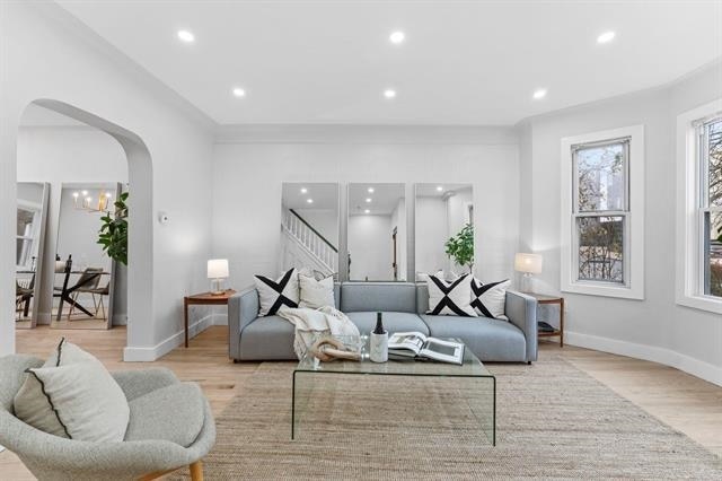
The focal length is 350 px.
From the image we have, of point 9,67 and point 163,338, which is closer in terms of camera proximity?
point 9,67

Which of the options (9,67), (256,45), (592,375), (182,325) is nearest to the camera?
(9,67)

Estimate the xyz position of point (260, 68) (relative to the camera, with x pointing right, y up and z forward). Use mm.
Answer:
(-873, 1487, 3031)

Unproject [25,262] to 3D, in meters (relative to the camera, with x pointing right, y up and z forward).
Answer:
(-4.34, -0.28, 4.53)

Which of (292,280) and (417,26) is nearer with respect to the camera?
(417,26)

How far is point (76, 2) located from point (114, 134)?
3.82 ft

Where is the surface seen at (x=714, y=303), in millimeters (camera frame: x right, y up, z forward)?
(2996, -530, 2971)

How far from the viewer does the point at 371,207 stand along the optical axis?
4.58m

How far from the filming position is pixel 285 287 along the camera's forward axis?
3791mm

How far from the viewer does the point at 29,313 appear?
4496mm

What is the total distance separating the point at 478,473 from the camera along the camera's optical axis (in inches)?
71.7

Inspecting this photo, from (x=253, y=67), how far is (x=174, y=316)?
269 cm

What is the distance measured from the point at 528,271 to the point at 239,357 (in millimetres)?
3257

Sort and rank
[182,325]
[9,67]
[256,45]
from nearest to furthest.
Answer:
[9,67] < [256,45] < [182,325]

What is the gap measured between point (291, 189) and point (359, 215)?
95 cm

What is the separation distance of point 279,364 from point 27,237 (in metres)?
3.91

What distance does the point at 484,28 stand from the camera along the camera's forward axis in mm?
2453

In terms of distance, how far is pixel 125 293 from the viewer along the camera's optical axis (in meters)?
4.78

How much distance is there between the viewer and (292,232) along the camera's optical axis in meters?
4.59

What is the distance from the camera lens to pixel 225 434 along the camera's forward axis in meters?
2.15

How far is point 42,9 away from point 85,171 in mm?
3197

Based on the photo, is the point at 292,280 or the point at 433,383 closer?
the point at 433,383

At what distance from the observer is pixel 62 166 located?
480 centimetres
